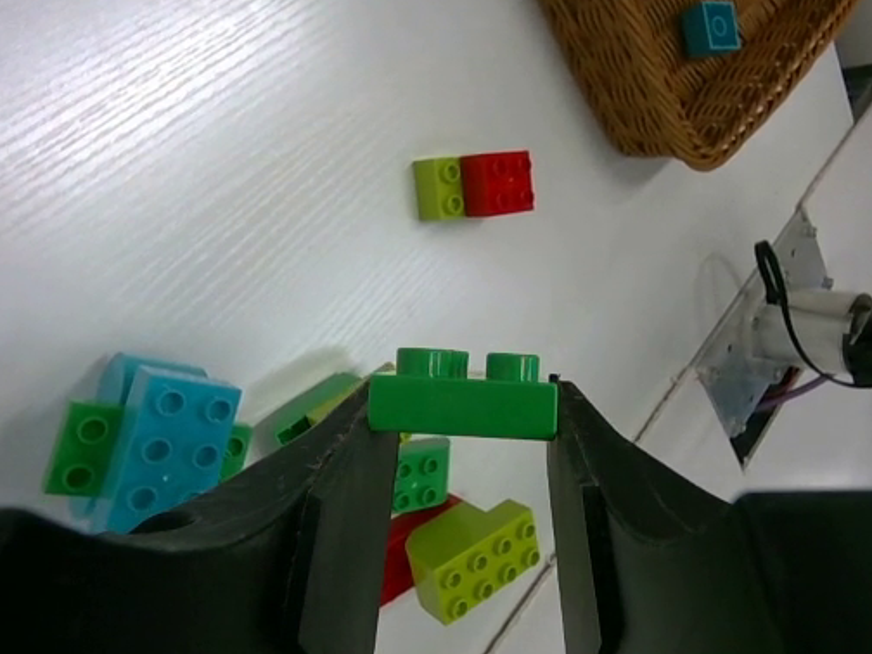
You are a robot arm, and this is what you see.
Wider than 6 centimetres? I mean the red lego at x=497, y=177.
no
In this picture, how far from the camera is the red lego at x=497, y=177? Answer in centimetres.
It's about 33.6 centimetres away.
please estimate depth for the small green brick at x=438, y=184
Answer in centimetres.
34.0 centimetres from the camera.
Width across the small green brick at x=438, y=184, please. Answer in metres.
I'd say 0.022 metres.
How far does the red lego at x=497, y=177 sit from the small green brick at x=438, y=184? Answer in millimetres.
Estimated: 30 millimetres.
